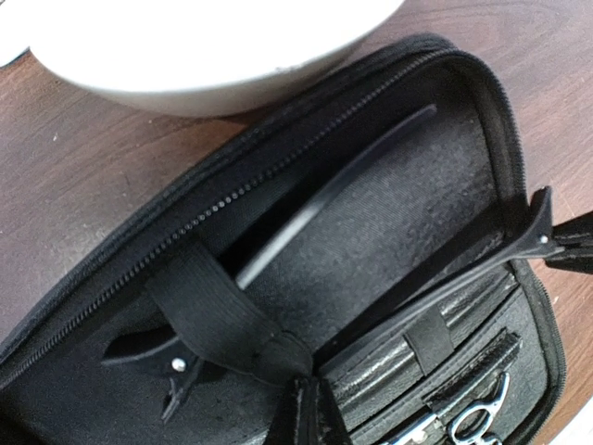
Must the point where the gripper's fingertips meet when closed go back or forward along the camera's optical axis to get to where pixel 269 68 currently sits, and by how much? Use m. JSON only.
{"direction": "back", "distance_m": 0.038}

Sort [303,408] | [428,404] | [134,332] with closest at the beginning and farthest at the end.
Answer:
1. [303,408]
2. [134,332]
3. [428,404]

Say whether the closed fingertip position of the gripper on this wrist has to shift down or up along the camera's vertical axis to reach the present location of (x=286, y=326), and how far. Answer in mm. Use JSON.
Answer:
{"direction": "up", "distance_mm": 20}

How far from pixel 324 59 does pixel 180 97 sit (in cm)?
3.2

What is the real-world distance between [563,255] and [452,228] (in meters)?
0.046

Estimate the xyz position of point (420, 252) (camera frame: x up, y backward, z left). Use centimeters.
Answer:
(-0.8, -11.1, -4.3)

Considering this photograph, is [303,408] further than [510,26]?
No

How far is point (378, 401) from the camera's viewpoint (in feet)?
0.383

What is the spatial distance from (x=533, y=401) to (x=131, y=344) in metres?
0.209

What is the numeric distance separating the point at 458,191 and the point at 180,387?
0.414 feet

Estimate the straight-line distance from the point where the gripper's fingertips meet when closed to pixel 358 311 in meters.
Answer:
0.034

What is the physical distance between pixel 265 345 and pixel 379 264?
49 millimetres

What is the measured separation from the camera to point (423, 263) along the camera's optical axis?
0.111m

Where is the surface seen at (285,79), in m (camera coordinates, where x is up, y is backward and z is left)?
(0.033, -0.063, 0.004)

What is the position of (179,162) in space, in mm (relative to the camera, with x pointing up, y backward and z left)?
(27, -114, 50)

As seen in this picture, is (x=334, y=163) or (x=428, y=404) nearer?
(x=334, y=163)

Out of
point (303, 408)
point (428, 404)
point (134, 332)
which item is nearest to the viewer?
point (303, 408)

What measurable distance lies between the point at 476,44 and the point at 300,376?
0.178 m

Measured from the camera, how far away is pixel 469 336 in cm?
12.3

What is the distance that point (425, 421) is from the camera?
119mm

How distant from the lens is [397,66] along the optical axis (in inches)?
3.10

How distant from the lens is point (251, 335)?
8.7 centimetres

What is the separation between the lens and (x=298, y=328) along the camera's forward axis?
10.5 centimetres

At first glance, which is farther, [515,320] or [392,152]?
[515,320]

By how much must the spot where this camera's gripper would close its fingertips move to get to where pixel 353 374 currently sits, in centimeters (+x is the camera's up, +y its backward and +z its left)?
(-0.2, -1.9, -1.8)

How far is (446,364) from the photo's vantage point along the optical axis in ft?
0.394

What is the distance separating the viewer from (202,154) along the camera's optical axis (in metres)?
0.116
